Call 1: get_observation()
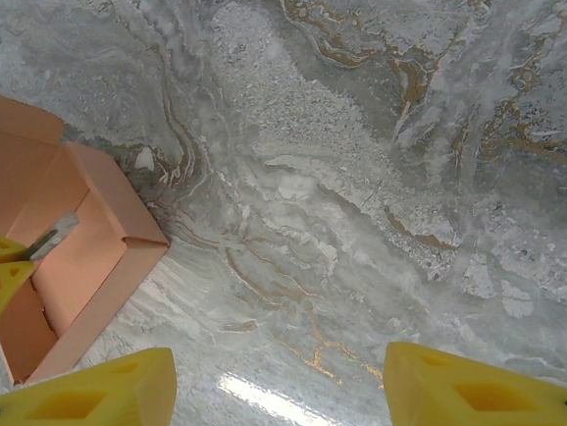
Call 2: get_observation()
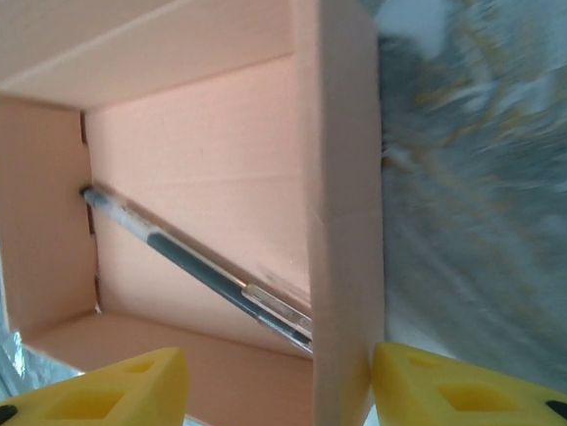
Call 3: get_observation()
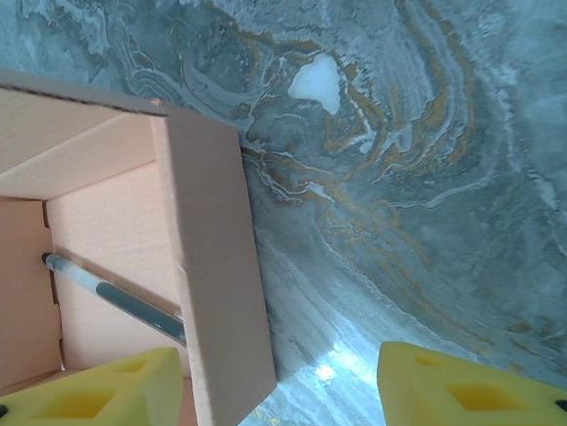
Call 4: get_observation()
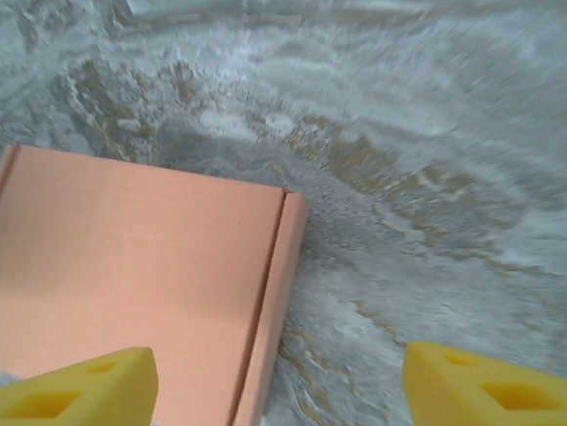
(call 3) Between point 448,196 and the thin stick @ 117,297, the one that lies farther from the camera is the thin stick @ 117,297.
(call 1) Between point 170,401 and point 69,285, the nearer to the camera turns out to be point 170,401.
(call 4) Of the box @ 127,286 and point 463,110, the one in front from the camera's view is the box @ 127,286.
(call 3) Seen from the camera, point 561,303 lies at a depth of 10 cm.
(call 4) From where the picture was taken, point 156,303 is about 16 cm away.
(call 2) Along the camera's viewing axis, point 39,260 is 17 cm out.
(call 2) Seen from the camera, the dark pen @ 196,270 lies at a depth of 15 cm.
